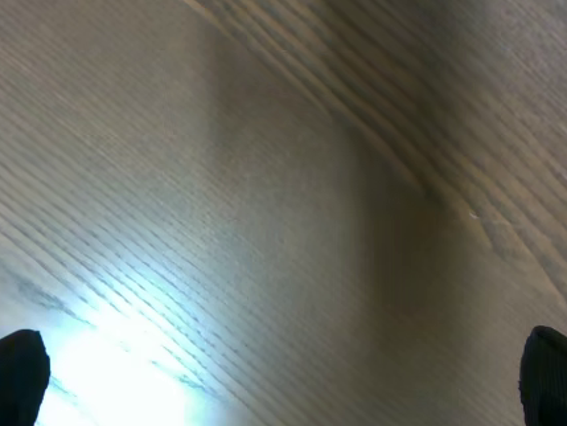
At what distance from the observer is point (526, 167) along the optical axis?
0.295 metres

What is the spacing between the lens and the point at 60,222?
0.249 meters

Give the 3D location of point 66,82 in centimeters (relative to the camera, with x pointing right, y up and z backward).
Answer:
(-12.9, 7.8, -24.4)

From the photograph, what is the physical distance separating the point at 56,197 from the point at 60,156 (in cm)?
2.5

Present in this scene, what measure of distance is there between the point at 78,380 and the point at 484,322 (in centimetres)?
26.4

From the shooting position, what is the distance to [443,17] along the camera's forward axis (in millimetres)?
280

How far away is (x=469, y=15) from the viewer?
0.282 m

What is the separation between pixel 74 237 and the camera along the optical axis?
25.1 centimetres

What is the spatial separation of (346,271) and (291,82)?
124mm

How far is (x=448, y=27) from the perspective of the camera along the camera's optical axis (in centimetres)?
28.1

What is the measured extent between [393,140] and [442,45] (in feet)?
0.227

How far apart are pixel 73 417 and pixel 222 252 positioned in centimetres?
13.8

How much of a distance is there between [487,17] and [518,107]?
0.062 meters

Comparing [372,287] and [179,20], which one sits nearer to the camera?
[179,20]

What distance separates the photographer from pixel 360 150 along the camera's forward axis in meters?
0.276

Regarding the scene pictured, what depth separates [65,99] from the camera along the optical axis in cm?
24.5

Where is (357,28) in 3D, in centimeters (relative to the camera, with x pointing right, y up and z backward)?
(4.6, 11.6, -27.1)

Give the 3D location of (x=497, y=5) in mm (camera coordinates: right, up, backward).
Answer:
(138, 134, -285)

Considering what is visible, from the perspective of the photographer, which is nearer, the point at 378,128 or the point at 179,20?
the point at 179,20

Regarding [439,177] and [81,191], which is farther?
[439,177]

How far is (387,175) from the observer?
0.280m
